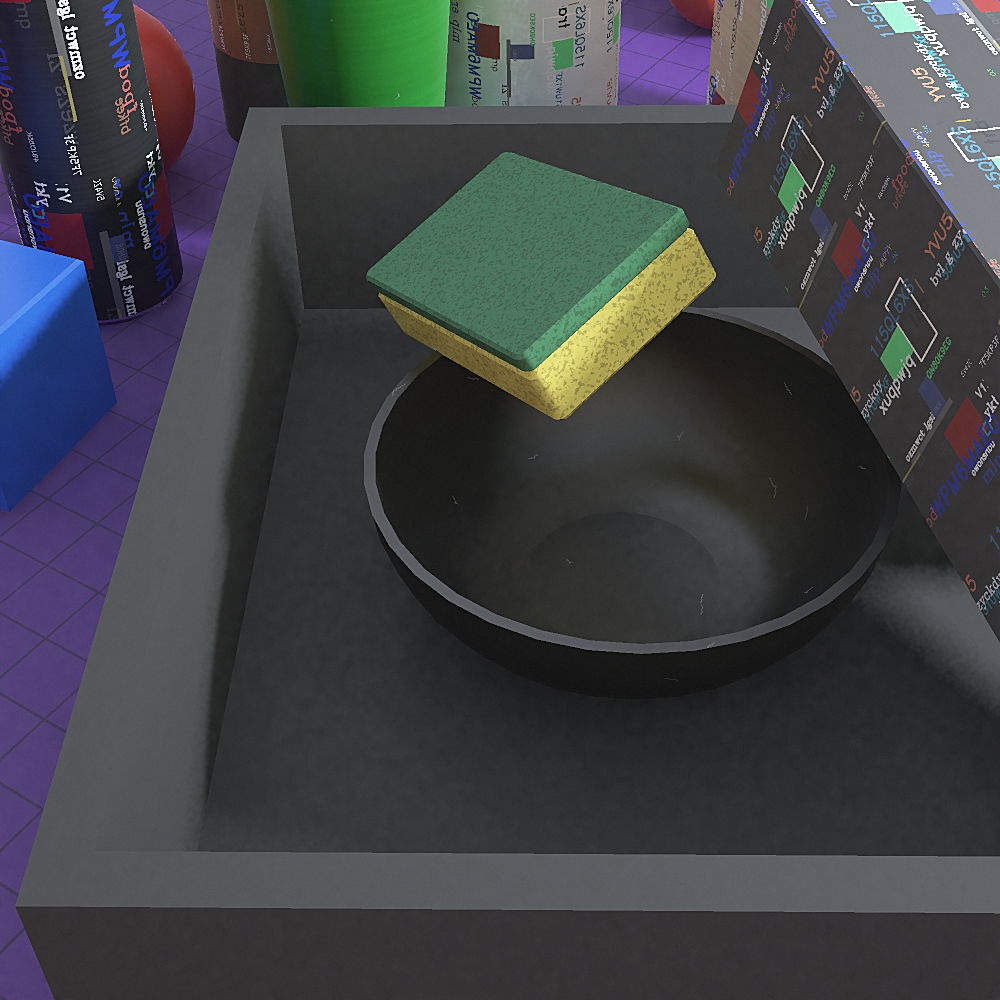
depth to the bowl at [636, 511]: 44.7 centimeters
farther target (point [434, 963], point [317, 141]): point [317, 141]
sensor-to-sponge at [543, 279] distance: 38.5 centimeters
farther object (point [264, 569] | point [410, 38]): point [410, 38]
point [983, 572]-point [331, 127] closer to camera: point [983, 572]
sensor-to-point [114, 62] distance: 47.3 centimeters
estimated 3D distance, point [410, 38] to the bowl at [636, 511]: 18.5 centimeters
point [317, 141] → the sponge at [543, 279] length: 13.9 centimeters
